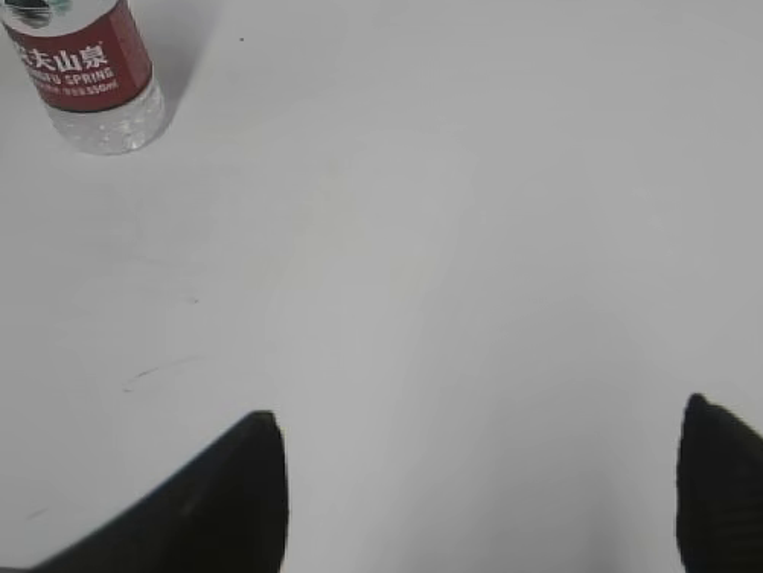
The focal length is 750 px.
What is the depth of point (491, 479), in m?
0.33
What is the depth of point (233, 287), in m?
0.38
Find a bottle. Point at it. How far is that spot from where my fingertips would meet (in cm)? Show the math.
Where the fingertips would meet: at (483, 458), depth: about 12.1 cm
Bottle: at (86, 63), depth: about 36.4 cm
Ahead = object depth - fingertip depth = 36.4 - 12.1 = 24.3 cm
Right of the fingertips: about -19.4 cm
Down from the fingertips: about -14.1 cm
Total distance = sqrt(ahead^2 + right^2 + down^2) = sqrt(24.3^2 + (-19.4)^2 + (-14.1)^2) = 34.1 cm
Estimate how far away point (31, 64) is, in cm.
37.0
